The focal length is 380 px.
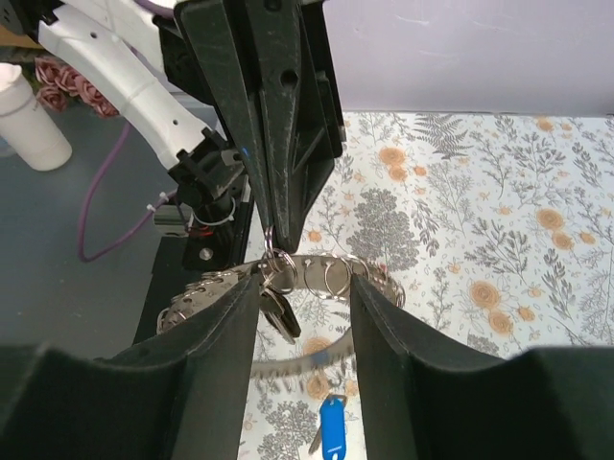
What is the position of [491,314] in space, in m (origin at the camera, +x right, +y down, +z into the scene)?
(0.242, 0.106, 0.492)

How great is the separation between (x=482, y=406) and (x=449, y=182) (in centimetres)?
62.6

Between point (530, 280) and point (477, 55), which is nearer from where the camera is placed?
point (530, 280)

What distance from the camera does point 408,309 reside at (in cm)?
50.1

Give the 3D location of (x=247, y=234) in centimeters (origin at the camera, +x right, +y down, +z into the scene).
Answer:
(-9.1, 0.0, 57.7)

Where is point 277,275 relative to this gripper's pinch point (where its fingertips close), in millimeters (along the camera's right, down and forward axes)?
(-12, 0, 24)

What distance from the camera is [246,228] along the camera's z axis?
58.2 cm

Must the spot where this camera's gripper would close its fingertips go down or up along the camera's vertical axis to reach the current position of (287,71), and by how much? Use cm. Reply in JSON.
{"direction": "up", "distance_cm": 9.4}

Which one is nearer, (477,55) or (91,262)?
(91,262)

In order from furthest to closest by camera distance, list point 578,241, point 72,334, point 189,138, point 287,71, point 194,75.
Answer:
point 578,241
point 72,334
point 189,138
point 194,75
point 287,71

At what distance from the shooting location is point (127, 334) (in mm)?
493

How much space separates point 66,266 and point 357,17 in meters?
0.618

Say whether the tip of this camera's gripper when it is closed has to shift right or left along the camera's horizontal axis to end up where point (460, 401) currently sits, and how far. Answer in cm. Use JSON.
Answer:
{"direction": "right", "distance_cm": 2.1}

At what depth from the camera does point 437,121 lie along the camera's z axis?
0.708 meters

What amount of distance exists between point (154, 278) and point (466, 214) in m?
0.479

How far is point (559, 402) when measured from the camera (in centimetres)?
3.1

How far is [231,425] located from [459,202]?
0.574 metres

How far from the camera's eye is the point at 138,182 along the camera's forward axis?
25.36 inches

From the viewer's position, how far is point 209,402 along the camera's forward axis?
75 millimetres

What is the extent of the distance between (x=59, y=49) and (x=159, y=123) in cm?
12.4

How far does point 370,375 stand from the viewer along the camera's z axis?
0.324 ft

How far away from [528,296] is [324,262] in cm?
44.2

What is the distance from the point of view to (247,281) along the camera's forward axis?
0.440 ft

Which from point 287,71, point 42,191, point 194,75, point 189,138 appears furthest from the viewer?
point 42,191

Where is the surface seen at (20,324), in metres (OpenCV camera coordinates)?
(-0.390, 0.123, 0.507)

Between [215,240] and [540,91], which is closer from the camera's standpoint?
[215,240]

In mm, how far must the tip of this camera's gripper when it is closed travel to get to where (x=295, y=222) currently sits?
39
